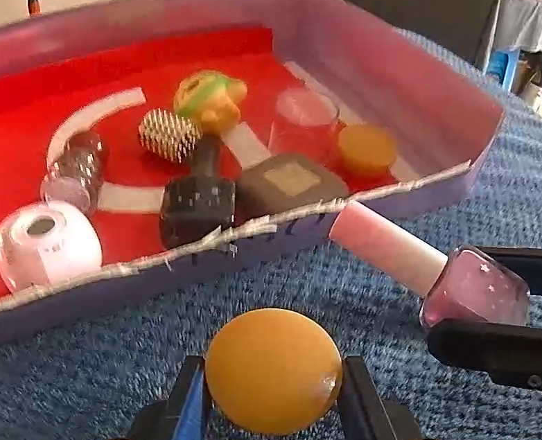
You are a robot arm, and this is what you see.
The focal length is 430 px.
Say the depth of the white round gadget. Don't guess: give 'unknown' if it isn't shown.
155 mm
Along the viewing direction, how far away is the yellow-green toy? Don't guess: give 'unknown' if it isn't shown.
247 mm
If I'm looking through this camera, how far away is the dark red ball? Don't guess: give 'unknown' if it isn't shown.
unknown
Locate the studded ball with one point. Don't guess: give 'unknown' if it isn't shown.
(x=170, y=137)
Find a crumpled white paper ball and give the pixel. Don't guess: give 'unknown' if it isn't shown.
unknown
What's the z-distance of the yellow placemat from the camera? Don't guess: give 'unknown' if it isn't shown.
unknown
